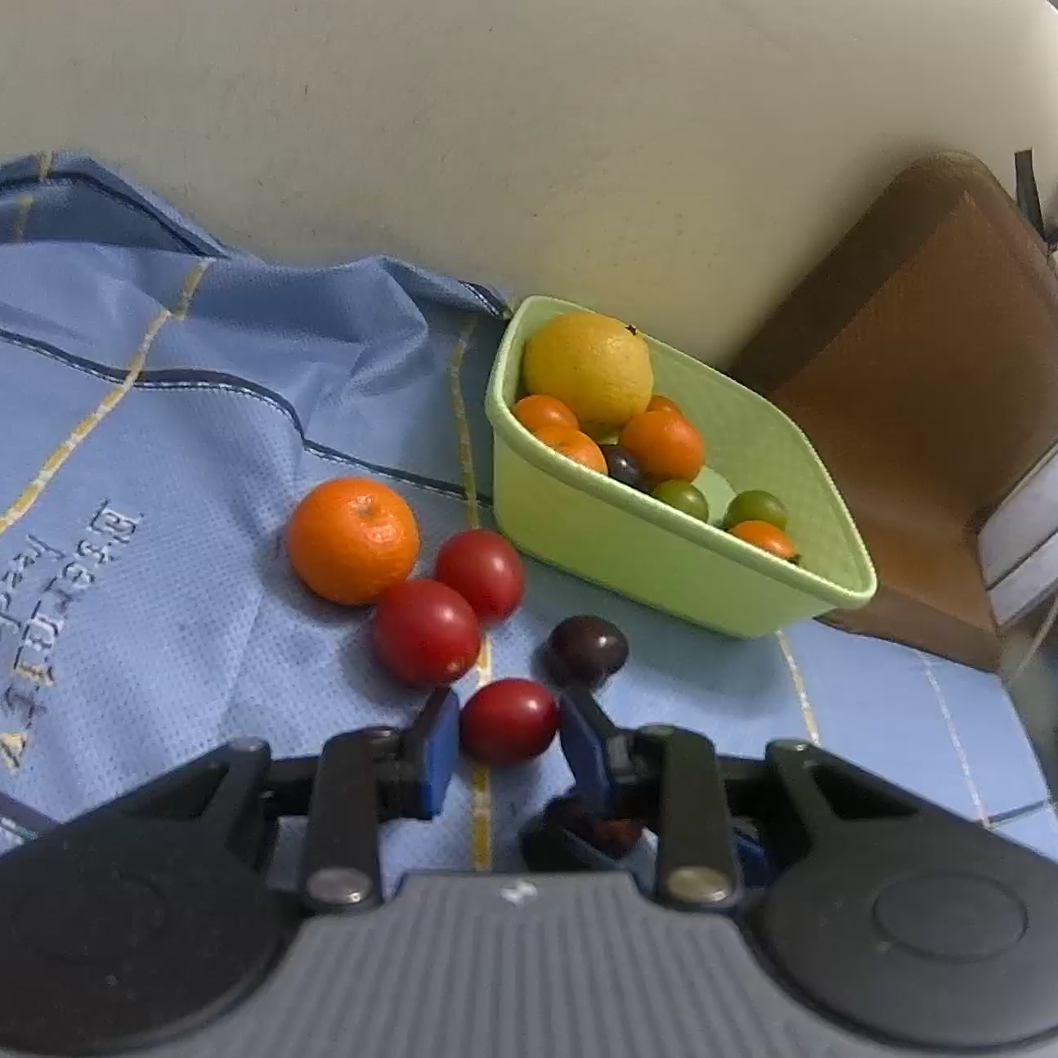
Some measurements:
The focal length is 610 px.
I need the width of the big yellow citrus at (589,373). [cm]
The big yellow citrus at (589,373): about 6.3 centimeters.
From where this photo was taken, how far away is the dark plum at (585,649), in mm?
I'd say 185 millimeters.
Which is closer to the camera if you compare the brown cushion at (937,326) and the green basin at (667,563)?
It looks like the green basin is nearer.
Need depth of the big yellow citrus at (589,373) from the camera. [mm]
It's roughly 260 millimeters from the lens.
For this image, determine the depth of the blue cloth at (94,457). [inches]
Roughly 6.4 inches.
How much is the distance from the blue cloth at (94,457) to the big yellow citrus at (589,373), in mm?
203 millimeters
